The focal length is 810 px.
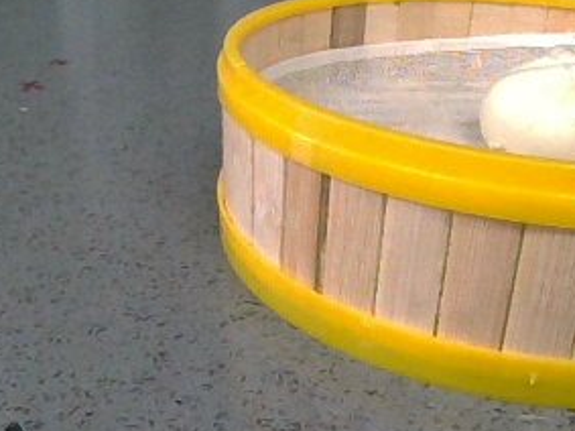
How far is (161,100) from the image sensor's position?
0.444 metres

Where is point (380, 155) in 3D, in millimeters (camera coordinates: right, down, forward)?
(24, -15, 207)

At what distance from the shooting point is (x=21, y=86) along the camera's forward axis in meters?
0.461

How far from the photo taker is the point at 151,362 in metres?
0.229

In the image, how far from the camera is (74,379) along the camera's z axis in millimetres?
222

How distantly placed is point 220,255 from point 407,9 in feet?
0.521

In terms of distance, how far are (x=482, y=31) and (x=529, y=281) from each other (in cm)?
21.5

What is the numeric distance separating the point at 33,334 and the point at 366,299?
0.328ft

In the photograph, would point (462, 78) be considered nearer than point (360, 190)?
No

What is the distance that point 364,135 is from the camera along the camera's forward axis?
8.29 inches

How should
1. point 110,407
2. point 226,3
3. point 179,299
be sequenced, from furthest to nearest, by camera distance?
point 226,3
point 179,299
point 110,407

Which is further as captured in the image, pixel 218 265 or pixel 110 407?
pixel 218 265

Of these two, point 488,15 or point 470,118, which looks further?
point 488,15

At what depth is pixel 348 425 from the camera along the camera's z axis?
207 millimetres

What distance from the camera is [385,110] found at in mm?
350

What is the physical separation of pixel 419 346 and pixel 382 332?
0.011 metres

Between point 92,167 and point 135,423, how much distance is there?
0.177 metres

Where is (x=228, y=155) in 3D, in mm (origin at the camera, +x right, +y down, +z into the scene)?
(-19, -18, 264)

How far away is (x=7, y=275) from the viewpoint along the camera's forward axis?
0.894 ft

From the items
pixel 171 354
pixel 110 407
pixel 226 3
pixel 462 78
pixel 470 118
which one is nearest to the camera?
pixel 110 407

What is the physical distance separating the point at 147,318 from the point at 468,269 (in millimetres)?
102

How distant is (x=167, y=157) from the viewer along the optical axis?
0.373 meters

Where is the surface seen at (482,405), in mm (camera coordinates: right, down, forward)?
(53, 52, 215)
